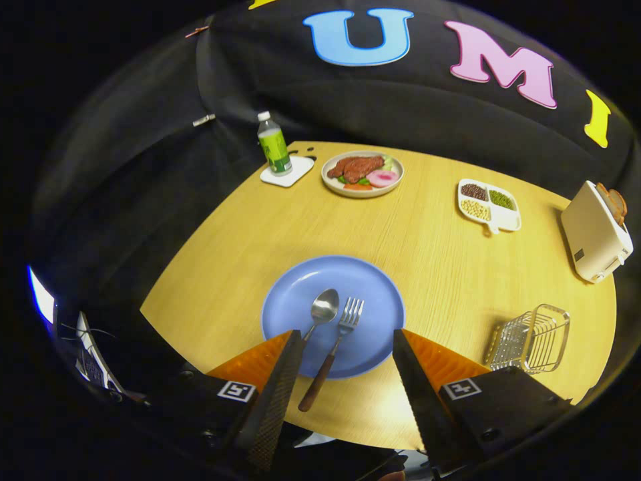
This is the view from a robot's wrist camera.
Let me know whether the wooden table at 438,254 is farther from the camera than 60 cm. No
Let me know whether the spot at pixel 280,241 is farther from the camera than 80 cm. No
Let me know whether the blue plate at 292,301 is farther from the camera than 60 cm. No
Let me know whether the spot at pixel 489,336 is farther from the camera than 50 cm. No
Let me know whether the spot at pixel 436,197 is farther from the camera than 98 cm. No
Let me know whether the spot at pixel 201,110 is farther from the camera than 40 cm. Yes
